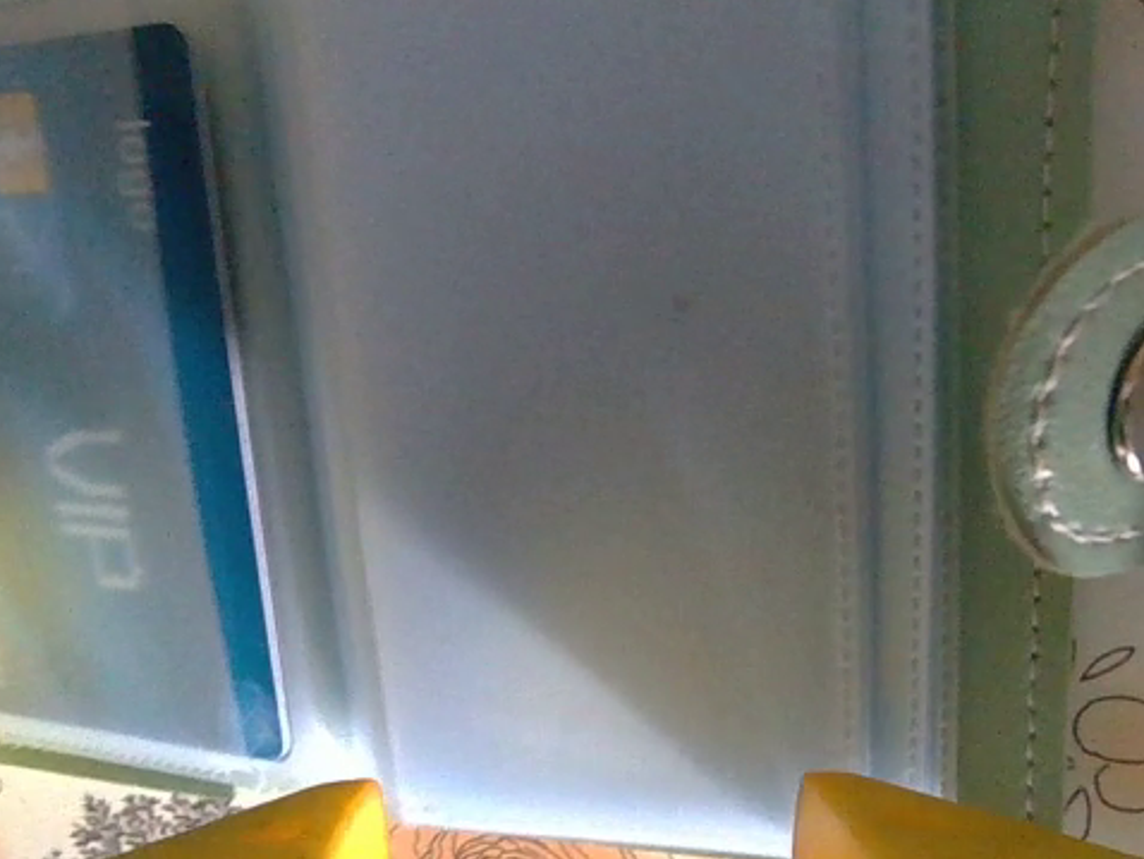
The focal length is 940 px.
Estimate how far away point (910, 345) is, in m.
0.089
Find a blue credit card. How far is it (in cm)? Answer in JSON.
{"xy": [34, 202], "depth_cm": 10.8}
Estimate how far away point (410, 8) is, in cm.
8.9
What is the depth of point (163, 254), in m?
0.104
